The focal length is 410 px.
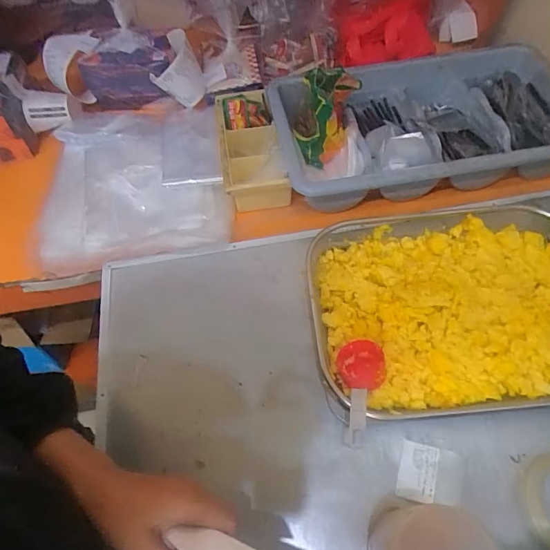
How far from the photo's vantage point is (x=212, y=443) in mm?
496

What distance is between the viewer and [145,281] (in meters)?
0.62

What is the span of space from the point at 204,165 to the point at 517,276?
508mm

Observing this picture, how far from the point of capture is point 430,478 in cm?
46.0

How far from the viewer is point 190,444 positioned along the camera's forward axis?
19.64 inches

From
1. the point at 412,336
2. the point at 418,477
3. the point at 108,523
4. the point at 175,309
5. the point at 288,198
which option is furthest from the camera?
the point at 288,198

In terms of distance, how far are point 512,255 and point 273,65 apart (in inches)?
25.21

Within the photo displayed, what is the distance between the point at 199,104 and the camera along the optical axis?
2.590 ft

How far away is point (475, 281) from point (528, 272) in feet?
0.28

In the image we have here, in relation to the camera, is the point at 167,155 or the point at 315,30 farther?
the point at 315,30

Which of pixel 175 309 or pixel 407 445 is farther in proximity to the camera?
pixel 175 309

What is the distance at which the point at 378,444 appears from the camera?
0.49 m

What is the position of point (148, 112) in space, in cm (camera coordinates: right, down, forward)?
(-25.1, -32.1, 81.2)

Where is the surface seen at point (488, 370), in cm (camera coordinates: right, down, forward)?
(25.3, 11.4, 48.7)

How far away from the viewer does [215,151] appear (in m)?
0.71

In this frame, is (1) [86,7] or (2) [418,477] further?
(1) [86,7]

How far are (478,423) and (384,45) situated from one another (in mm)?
783

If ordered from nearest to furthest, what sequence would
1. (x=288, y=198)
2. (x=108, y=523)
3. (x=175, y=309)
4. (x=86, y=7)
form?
(x=108, y=523), (x=175, y=309), (x=288, y=198), (x=86, y=7)

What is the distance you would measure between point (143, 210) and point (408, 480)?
554 mm

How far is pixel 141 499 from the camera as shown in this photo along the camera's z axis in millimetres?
331

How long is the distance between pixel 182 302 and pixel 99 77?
51.0cm

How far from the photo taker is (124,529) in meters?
0.32

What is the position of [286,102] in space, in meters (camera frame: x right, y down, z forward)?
(0.020, -0.302, 0.719)
